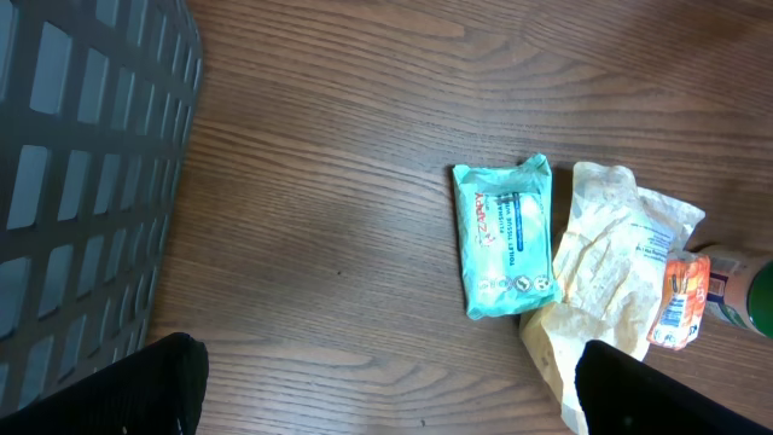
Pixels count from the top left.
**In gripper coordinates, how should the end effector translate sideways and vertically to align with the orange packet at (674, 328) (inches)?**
It's 9.0 inches right and 5.6 inches down in the gripper's frame.

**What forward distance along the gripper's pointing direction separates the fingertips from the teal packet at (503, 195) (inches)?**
About 8.4 inches along the axis.

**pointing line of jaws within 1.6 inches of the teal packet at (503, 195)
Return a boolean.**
false

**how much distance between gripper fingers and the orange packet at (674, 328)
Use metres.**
It's 0.320 metres.

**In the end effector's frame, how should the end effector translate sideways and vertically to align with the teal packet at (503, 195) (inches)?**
To center the teal packet at (503, 195) on the tool axis, the gripper moves 3.5 inches right and 1.8 inches down.

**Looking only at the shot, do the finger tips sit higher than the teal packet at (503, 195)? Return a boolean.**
False.

